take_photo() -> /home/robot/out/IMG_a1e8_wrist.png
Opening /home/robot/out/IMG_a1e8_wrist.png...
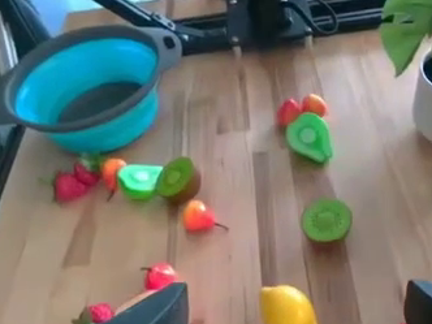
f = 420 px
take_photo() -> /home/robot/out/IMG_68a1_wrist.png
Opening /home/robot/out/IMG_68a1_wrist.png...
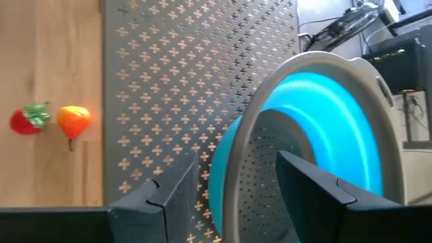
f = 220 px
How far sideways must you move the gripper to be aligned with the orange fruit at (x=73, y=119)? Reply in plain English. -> About 166 millimetres left.
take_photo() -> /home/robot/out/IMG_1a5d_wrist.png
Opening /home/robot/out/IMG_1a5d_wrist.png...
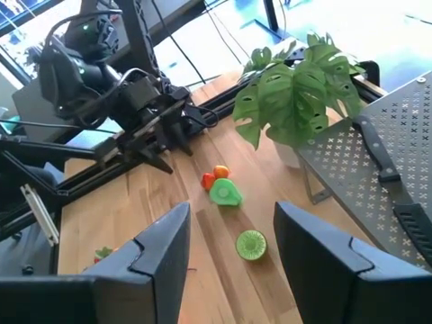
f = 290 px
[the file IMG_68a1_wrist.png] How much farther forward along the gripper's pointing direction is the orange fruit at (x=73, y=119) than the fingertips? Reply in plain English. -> It's 118 millimetres.
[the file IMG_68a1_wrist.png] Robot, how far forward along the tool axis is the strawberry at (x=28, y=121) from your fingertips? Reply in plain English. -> 105 millimetres or so.
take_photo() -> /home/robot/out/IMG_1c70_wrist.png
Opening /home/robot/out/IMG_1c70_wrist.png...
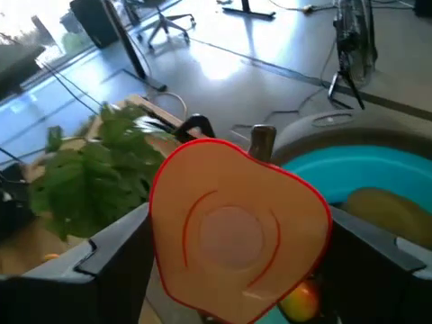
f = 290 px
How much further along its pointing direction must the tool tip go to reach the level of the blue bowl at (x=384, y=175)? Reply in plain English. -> It's 124 millimetres.
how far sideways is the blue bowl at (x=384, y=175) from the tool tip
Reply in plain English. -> 133 millimetres right, roughly.
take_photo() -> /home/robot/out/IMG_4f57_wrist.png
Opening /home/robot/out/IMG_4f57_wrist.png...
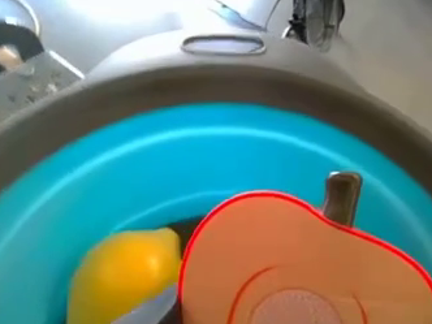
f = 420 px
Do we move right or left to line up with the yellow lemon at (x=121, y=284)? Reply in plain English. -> Left, no doubt.
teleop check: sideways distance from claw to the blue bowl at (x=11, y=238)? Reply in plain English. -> Something like 100 millimetres left.
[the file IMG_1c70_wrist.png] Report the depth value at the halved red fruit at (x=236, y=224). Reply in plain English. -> The halved red fruit at (x=236, y=224) sits about 87 millimetres away.
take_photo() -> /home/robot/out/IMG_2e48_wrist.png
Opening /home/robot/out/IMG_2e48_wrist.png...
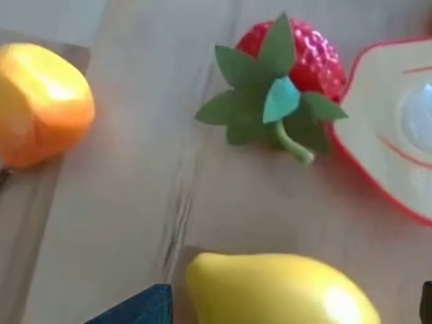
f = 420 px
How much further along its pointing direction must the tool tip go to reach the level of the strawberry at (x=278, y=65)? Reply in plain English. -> Around 20 millimetres to go.
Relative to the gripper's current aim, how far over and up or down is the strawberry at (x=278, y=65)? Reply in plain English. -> Slide 7 millimetres left and 56 millimetres up.
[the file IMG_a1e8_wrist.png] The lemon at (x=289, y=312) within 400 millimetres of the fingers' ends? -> Yes
